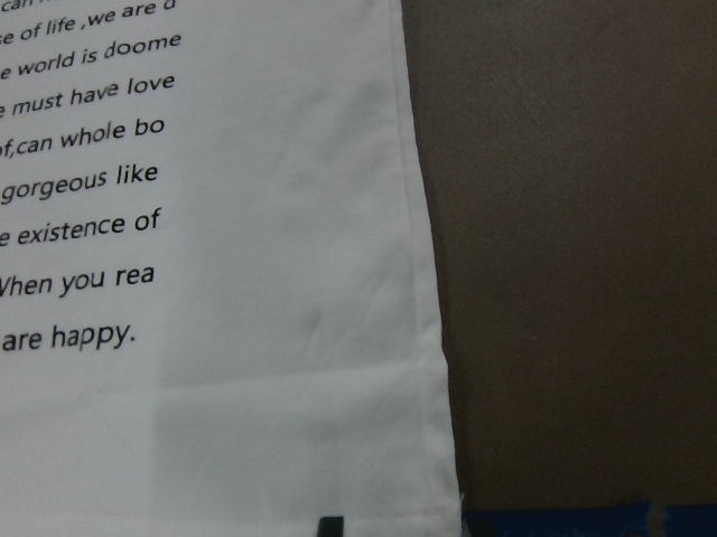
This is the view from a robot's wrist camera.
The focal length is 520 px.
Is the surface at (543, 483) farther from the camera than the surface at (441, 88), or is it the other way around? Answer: The surface at (441, 88)
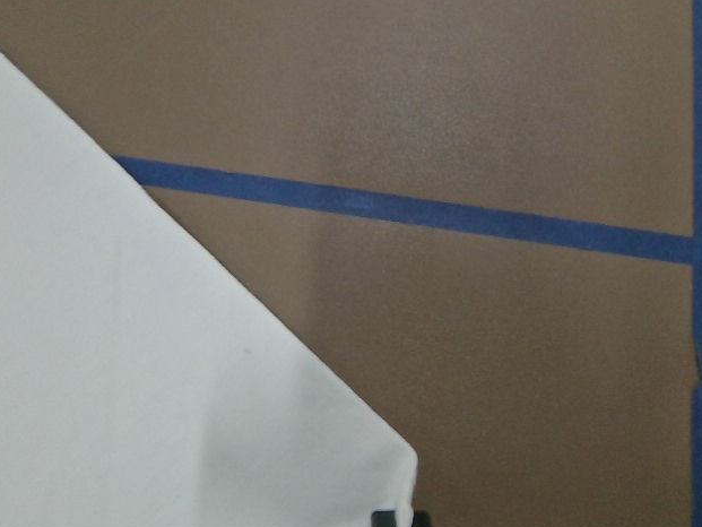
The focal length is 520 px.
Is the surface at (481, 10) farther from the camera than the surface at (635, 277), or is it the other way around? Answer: The surface at (481, 10)
